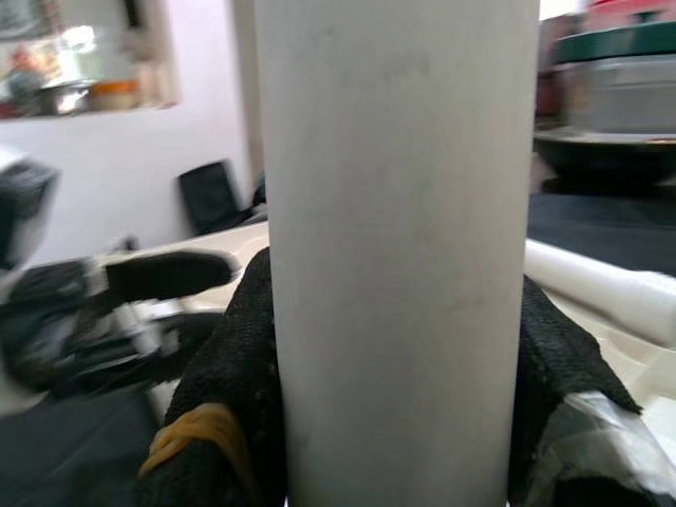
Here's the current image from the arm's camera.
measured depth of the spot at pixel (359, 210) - 5.2 cm
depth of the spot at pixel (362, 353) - 5.3 cm
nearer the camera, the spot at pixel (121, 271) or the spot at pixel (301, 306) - The spot at pixel (301, 306)
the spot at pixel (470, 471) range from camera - 5.7 cm
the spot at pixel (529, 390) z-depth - 6.0 cm
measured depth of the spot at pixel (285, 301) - 5.8 cm
